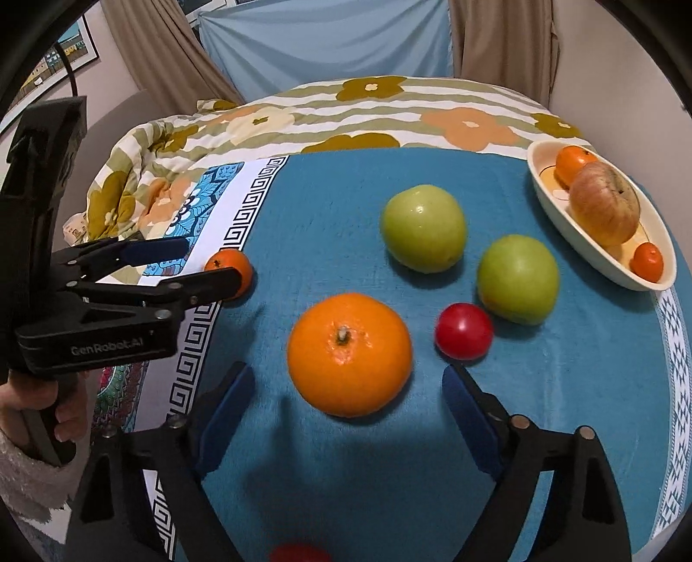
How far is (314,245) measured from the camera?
0.667ft

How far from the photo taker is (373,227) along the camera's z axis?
0.665 ft

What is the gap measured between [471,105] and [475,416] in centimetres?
96.9

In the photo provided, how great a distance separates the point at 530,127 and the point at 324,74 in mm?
1091

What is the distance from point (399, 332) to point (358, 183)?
170 millimetres

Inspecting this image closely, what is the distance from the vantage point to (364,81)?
83.0 cm

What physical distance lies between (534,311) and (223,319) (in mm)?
203

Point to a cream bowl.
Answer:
[606, 260]

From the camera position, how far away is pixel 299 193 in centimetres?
24.1

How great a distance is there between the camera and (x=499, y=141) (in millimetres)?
544

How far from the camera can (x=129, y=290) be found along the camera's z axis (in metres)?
0.090

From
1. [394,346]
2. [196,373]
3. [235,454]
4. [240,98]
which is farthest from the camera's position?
[240,98]

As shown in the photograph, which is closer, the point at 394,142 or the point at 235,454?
the point at 235,454

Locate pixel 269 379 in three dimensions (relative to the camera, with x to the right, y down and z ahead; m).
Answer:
(-0.048, 0.052, 0.156)

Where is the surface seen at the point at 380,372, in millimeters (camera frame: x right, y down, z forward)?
(14, 32, 108)

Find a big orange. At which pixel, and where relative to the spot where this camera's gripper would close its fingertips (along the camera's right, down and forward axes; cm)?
(349, 353), offset (0.0, -1.3, -2.2)

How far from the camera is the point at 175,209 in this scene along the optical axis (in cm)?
64.3

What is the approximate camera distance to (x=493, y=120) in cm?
59.5

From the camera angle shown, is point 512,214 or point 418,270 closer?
point 418,270

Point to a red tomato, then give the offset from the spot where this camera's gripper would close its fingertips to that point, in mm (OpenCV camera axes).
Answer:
(464, 331), offset (59, -19, -4)
